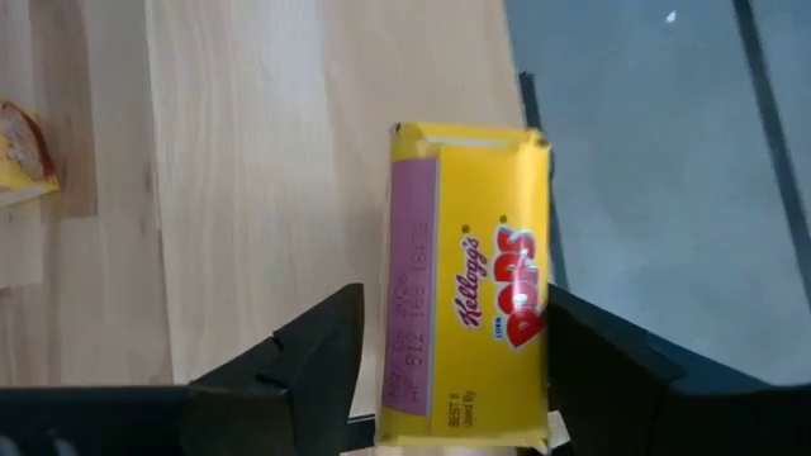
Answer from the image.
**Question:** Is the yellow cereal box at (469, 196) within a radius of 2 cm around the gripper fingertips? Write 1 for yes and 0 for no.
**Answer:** 0

